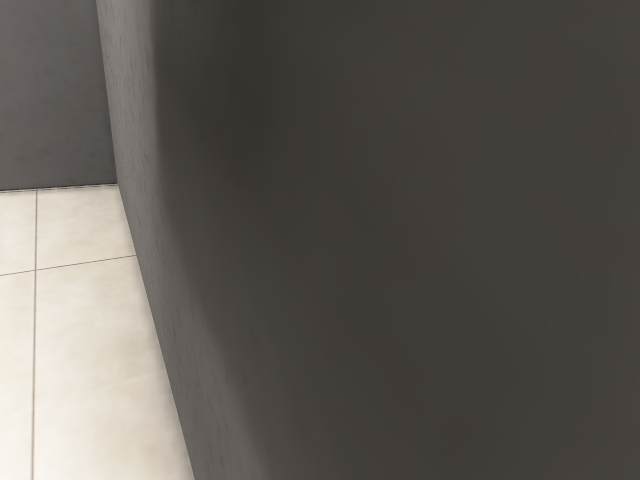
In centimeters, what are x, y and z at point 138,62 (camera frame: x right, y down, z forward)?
(-41.9, -40.9, 89.0)

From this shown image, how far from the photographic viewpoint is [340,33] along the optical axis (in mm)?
222

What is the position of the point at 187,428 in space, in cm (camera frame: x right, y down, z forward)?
(-36.7, 52.3, 107.0)

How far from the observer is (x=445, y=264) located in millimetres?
179

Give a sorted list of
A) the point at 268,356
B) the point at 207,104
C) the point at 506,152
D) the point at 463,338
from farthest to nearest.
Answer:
the point at 207,104, the point at 268,356, the point at 463,338, the point at 506,152

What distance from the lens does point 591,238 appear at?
124mm

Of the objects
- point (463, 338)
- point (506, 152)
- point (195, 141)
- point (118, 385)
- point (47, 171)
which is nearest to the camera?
point (506, 152)

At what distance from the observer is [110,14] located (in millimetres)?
1257

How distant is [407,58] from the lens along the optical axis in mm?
181

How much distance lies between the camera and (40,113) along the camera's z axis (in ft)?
5.978

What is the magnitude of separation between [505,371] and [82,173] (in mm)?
2377

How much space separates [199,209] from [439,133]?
472 mm

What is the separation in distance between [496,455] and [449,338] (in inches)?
2.06

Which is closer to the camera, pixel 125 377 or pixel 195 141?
pixel 195 141

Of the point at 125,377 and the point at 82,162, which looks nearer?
the point at 125,377

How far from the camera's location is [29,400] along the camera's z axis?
1181mm

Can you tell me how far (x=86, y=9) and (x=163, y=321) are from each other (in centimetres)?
144.1

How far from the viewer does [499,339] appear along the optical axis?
0.523 feet

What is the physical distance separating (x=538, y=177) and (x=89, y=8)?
2125 mm

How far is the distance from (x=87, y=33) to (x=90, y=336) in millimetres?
1332

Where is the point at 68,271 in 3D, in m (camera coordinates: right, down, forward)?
(-1.054, 0.132, 1.619)

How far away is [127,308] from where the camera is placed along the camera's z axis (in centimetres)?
152.8

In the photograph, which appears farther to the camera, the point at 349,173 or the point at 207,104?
the point at 207,104
